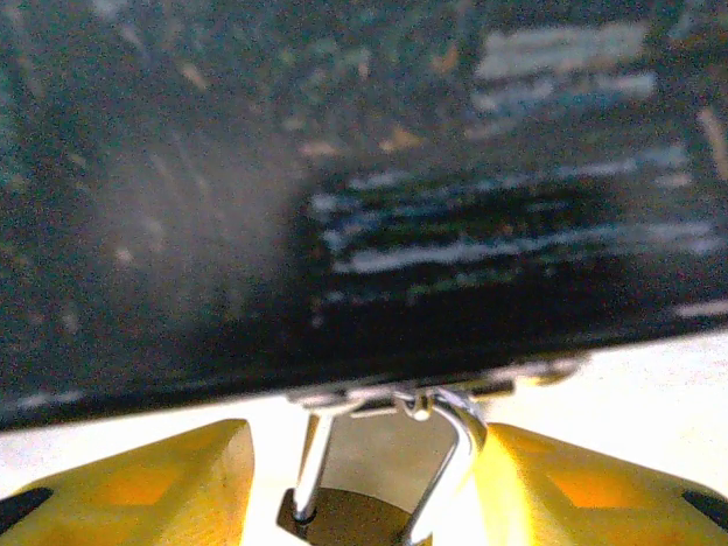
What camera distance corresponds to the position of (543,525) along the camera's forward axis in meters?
0.062

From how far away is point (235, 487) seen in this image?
8.3 cm

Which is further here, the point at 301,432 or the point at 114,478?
the point at 301,432

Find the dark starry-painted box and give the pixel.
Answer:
[344, 168]

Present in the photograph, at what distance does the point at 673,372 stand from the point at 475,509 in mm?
58

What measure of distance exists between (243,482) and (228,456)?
0.013 meters

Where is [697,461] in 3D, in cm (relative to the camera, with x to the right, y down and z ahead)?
(7.9, 4.4, 10.7)

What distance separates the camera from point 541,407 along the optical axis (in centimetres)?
11.0

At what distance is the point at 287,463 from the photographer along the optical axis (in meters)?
0.109

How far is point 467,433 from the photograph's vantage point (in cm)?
8.2

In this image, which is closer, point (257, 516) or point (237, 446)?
point (237, 446)

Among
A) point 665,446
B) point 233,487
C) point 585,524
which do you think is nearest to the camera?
point 585,524

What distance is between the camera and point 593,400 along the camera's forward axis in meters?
0.110

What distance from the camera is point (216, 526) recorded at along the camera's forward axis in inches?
2.87

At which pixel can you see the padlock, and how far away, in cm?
(350,524), 10.0 cm

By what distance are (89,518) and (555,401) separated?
0.317 ft

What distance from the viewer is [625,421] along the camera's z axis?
0.357 feet

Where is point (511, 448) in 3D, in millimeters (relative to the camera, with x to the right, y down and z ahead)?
(25, 30, 78)
